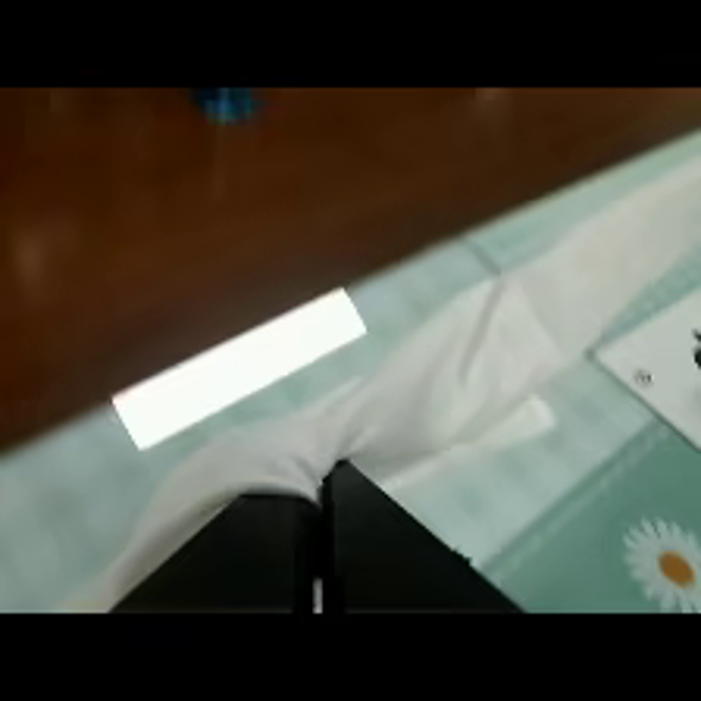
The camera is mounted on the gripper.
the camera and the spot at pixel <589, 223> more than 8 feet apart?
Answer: Nope.
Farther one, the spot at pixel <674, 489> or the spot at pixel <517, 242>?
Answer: The spot at pixel <517, 242>.
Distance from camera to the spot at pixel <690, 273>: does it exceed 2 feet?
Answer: Yep.
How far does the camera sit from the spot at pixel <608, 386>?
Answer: Roughly 3.4 feet.
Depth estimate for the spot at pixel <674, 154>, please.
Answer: Roughly 5.0 feet.
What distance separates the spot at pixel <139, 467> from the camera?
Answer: Roughly 2.7 feet.
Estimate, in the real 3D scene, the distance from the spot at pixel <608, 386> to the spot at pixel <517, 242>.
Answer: Roughly 1.0 feet.
